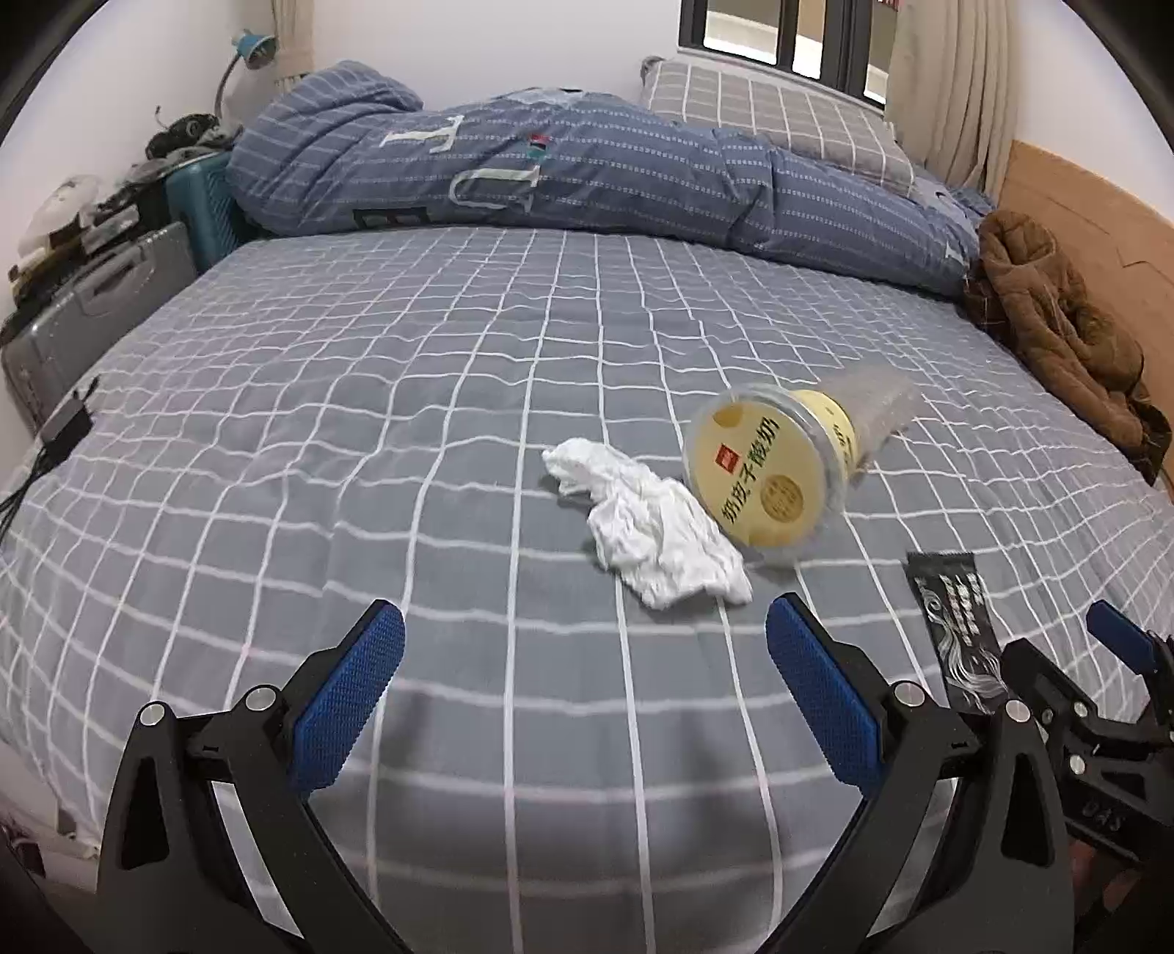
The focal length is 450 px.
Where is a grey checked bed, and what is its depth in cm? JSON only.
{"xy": [366, 410], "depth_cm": 28.2}
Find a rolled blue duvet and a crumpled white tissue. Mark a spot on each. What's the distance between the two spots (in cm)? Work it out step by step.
Rolled blue duvet: pixel (587, 169), depth ≈ 59.2 cm
Crumpled white tissue: pixel (656, 533), depth ≈ 20.1 cm
Difference across the image ≈ 51.8 cm
Depth difference = 59.2 - 20.1 = 39.1 cm
Straight-line distance = sqrt(difference across the image^2 + depth difference^2) = sqrt(51.8^2 + 39.1^2) = 64.9 cm
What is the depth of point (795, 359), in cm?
39.1
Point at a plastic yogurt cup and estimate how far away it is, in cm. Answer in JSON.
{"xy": [877, 408], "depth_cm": 26.9}
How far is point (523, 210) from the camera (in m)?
0.653
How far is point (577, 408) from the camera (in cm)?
29.7
